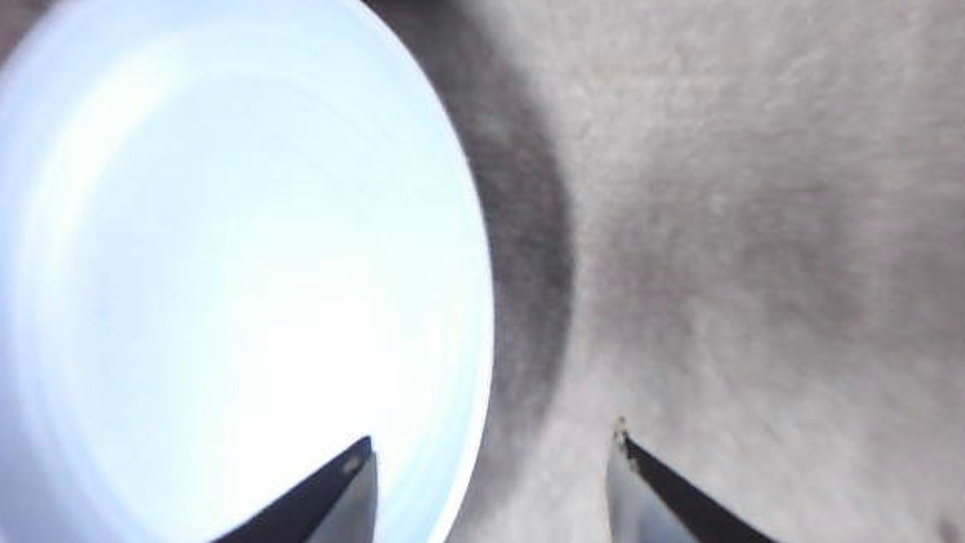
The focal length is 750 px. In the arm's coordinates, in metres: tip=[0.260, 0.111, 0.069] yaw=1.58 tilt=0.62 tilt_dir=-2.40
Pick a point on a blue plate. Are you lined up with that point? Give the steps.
Blue plate: at (214, 281)
Going straight down, the gripper lands at: (607, 452)
Error right in the image ≈ -0.119 m
Error up in the image ≈ 0.044 m
Image right, in the arm's axes = (cos(yaw), sin(yaw)) = (cos(1.58), sin(1.58)) = (-0.009, 1.000)
Image up, in the arm's axes = (-sin(yaw), cos(yaw)) = (-1.000, -0.009)
Move = error right · image right + error up · image up = -0.119 · (-0.009, 1.000) + 0.044 · (-1.000, -0.009) = (-0.043, -0.119) m
Goal = tip + move = (0.260, 0.111) + (-0.043, -0.119) = (0.217, -0.008) m
Distance to move = √((-0.043)² + (-0.119)²) = 0.127 m
Lined up (within 0.02 m)? 0.127 ≥ 0.02, so no
